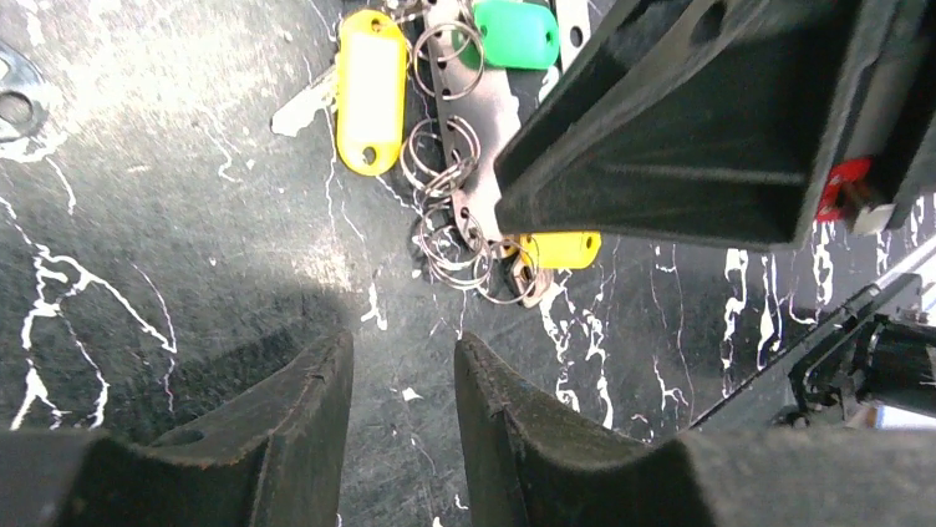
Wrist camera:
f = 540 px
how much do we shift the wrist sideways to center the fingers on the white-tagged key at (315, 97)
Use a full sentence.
The off-center distance of the white-tagged key at (315, 97) from the gripper centerline is 2.6 cm left.
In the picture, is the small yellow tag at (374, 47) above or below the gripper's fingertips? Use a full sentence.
The small yellow tag at (374, 47) appears above the gripper's fingertips in the picture.
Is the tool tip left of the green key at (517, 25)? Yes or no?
yes
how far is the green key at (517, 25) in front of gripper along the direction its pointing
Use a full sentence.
Depth-wise, along the approach, the green key at (517, 25) lies in front of the fingers by 10.5 cm.
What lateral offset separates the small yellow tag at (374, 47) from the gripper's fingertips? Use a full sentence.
Centering the tool tip on the small yellow tag at (374, 47) calls for a sideways translation of 0.9 cm left.
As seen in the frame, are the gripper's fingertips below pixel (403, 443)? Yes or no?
No.
